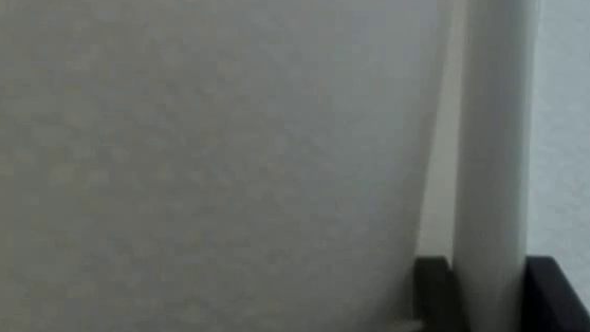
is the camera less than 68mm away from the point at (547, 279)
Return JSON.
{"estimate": false}

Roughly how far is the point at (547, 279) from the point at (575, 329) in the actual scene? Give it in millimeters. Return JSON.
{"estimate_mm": 21}

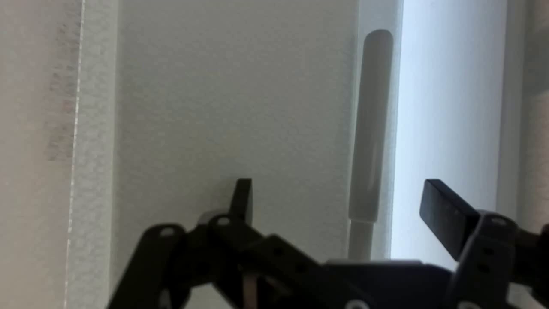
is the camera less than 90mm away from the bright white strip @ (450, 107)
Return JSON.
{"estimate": false}

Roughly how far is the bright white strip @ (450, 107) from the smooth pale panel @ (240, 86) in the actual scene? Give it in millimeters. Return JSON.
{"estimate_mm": 120}

